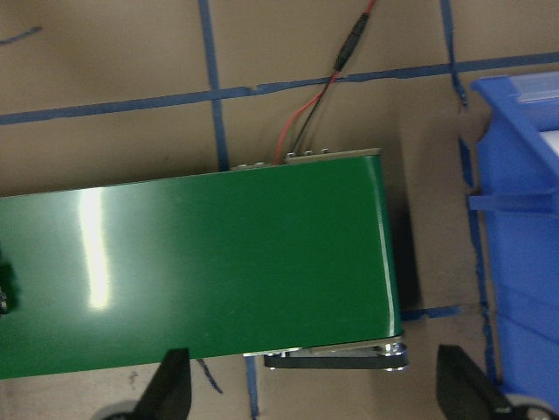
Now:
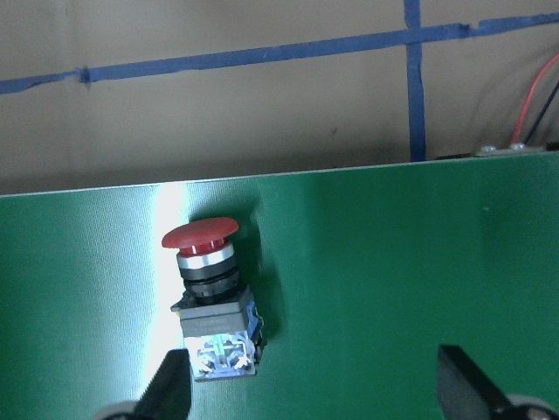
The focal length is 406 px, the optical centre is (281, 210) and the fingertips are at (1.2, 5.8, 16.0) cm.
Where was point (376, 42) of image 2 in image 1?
[190, 98]
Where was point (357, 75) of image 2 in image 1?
[179, 120]
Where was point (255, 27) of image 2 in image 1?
[107, 88]
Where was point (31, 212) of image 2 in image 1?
out of view
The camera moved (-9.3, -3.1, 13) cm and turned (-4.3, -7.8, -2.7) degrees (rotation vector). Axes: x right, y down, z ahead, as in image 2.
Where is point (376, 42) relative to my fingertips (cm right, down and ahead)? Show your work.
In image 1: (190, 98)
Lens distortion: small
With the camera's turn undone = (190, 98) rotated by (4.3, 7.8, 2.7) degrees = (251, 64)
Shift in x = 251 - 376 = -125 px
Pixels from centre = 251 - 281 = -30 px
Depth = (focal length * move right - pixels from centre * move ahead) / shift = (406 * (-9.3) - (-30) * 13) / (-125) = (-3775.8 - (-390)) / (-125) = -3385.8 / (-125) = 27.1 cm
Right of the camera = (x - centre x) * depth / focal length = (376 - 281) * 27.1 / 406 = 6.3 cm
Down from the camera = (y - centre y) * depth / focal length = (42 - 210) * 27.1 / 406 = -11.2 cm
Offset = (right, down, depth) - fingertips = (6.3, -11.2, 27.1) - (1.2, 5.8, 16.0) = (5.1, -17.0, 11.1) cm
Between the fingers? no
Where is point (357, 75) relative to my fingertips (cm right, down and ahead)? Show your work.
In image 1: (179, 120)
Lens distortion: small
With the camera's turn undone = (179, 120) rotated by (4.3, 7.8, 2.7) degrees = (240, 87)
Shift in x = 240 - 357 = -117 px
Pixels from centre = 240 - 281 = -41 px
Depth = (focal length * move right - pixels from centre * move ahead) / shift = (406 * (-9.3) - (-41) * 13) / (-117) = (-3775.8 - (-533)) / (-117) = -3242.8 / (-117) = 27.7 cm
Right of the camera = (x - centre x) * depth / focal length = (357 - 281) * 27.7 / 406 = 5.2 cm
Down from the camera = (y - centre y) * depth / focal length = (75 - 210) * 27.7 / 406 = -9.2 cm
Offset = (right, down, depth) - fingertips = (5.2, -9.2, 27.7) - (1.2, 5.8, 16.0) = (4.0, -15.0, 11.7) cm
Between the fingers? no
